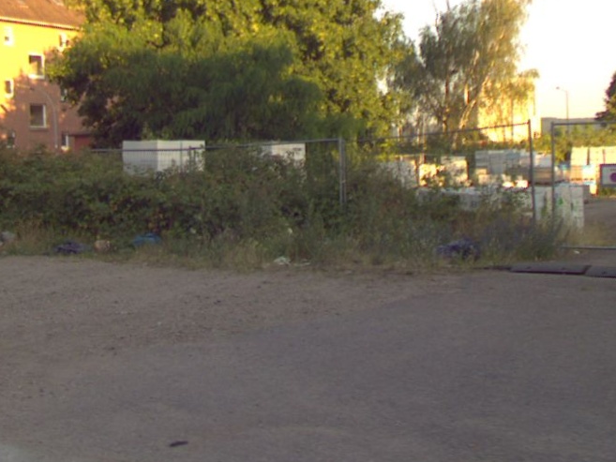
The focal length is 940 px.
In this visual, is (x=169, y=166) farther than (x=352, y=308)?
Yes

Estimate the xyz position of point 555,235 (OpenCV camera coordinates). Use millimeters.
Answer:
(4274, 67, 16948)

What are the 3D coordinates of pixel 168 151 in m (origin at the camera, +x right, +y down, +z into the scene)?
(-3.15, -1.74, 20.79)

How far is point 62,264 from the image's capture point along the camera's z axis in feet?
42.8

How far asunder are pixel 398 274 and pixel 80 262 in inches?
190

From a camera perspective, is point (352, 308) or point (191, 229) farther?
point (191, 229)

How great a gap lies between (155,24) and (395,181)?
48.4 ft

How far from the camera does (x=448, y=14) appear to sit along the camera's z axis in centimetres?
4871

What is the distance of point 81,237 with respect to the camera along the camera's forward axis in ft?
47.9

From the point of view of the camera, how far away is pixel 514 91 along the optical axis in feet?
170

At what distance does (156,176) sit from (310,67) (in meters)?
13.4

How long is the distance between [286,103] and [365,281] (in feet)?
46.7

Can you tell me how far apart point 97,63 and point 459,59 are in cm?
2468

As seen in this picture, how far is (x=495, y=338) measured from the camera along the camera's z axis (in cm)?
770

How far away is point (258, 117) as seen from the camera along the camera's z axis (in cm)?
2481

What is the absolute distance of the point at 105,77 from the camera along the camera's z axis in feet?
80.6

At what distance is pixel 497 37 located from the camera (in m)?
48.0

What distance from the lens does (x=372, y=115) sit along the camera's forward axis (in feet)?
104

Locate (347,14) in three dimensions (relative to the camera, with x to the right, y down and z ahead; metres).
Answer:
(1.36, -7.53, 33.53)

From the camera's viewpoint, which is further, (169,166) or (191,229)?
(169,166)

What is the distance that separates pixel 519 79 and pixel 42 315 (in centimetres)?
4444

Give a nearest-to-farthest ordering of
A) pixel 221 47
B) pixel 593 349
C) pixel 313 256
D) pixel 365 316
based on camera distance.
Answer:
pixel 593 349
pixel 365 316
pixel 313 256
pixel 221 47

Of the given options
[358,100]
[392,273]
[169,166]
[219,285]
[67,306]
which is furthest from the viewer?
[358,100]
